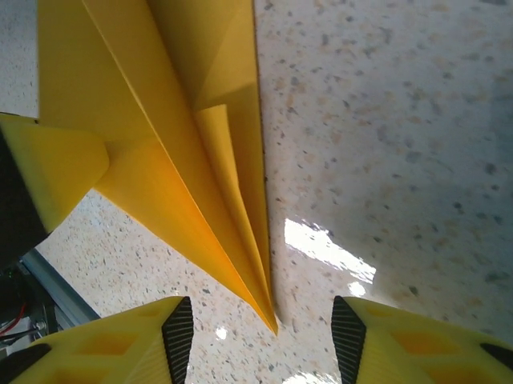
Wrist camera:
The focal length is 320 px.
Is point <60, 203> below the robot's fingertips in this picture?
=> No
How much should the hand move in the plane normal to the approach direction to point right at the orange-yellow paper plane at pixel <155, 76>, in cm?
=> Left by 4.1cm; up by 6.0cm
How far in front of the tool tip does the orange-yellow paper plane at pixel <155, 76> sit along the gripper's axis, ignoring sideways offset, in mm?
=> About 60mm
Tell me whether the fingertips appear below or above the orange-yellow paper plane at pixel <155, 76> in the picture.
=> Below
